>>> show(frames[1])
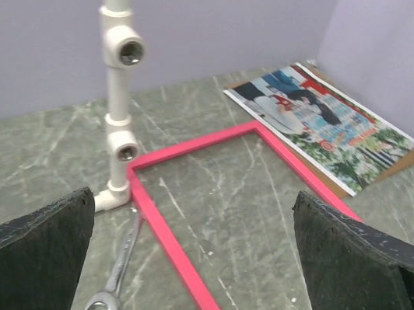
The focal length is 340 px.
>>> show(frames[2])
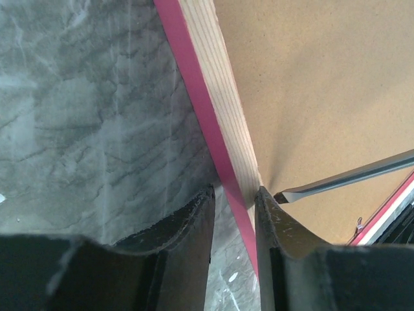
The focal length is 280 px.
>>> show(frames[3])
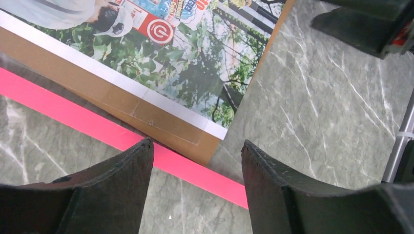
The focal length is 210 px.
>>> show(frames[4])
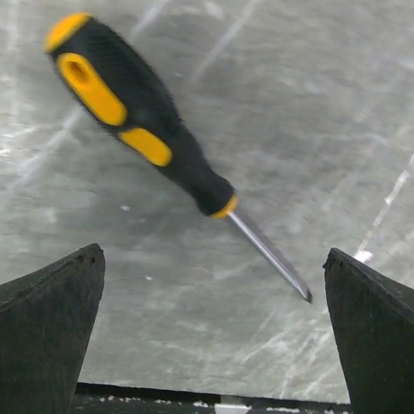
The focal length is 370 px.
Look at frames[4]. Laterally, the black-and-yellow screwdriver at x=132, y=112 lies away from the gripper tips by 3.0 centimetres left.
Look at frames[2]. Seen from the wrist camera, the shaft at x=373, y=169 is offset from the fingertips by 6.2 centimetres right.
